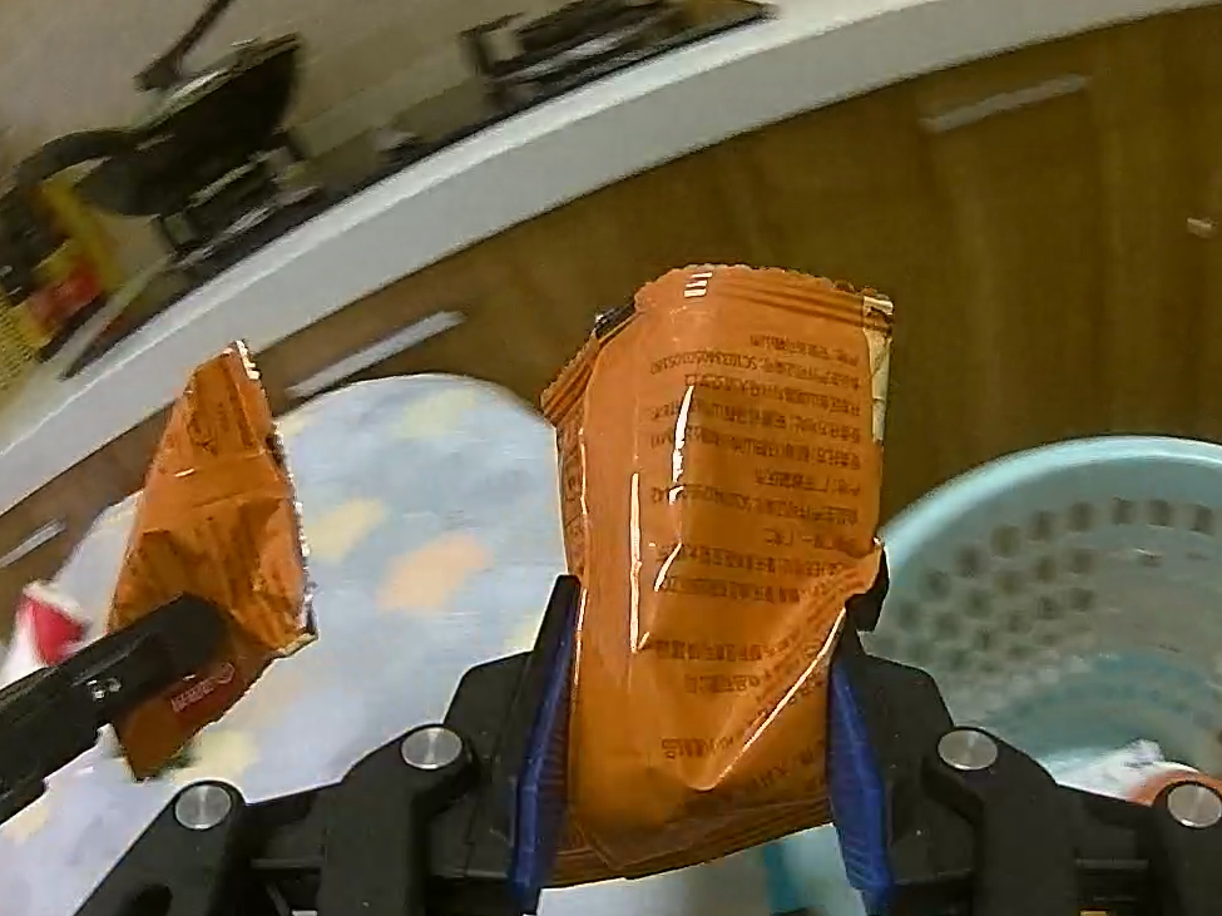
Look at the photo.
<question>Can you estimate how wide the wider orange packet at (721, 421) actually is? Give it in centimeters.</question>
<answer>4.4 cm</answer>
